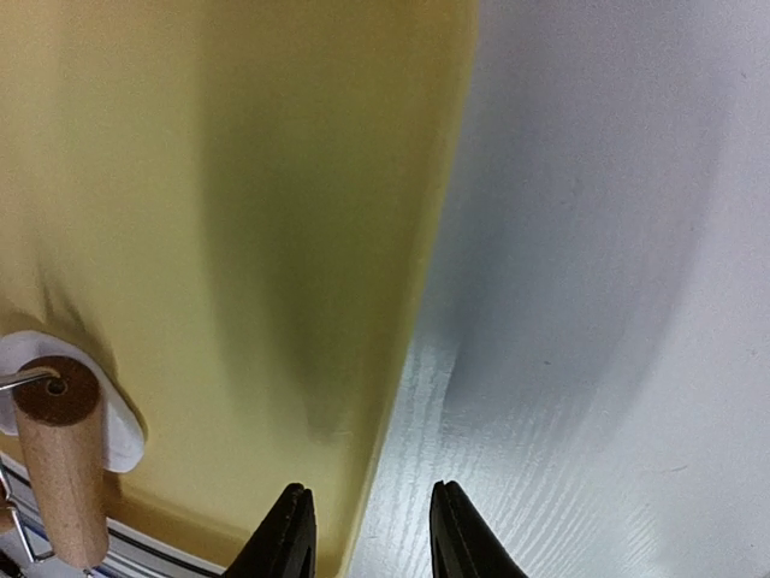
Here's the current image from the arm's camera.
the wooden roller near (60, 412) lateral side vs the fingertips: left
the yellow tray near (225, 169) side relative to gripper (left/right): left
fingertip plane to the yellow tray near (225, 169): 2.1 cm
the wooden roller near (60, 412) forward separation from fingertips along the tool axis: 0.6 cm
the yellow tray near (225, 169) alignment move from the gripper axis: left 3.3 cm, up 7.4 cm
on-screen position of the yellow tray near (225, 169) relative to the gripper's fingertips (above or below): above
